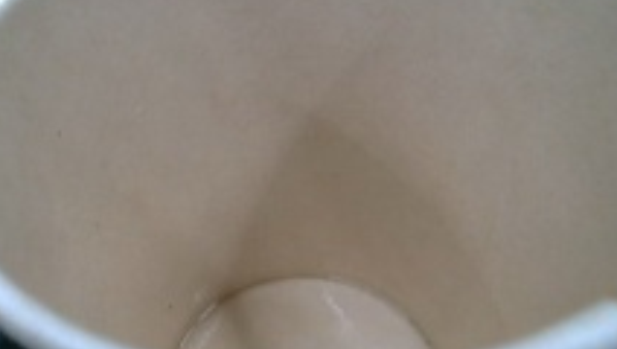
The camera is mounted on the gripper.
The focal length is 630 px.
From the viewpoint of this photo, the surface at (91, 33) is 0.085 metres away.
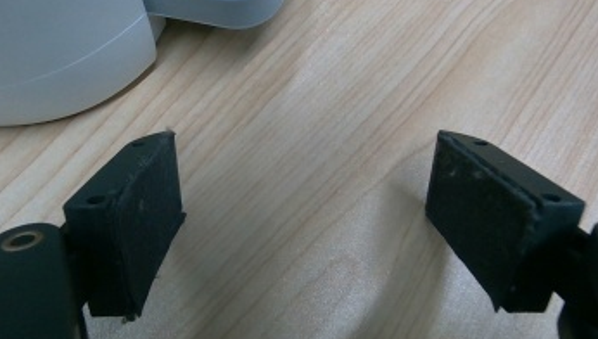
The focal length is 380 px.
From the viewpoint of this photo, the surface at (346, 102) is 0.120 metres away.
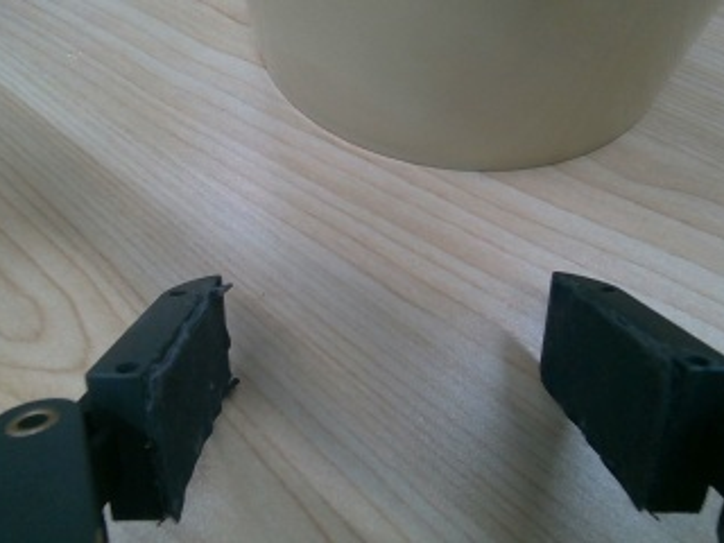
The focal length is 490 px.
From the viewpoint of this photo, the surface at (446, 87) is 0.113 metres away.
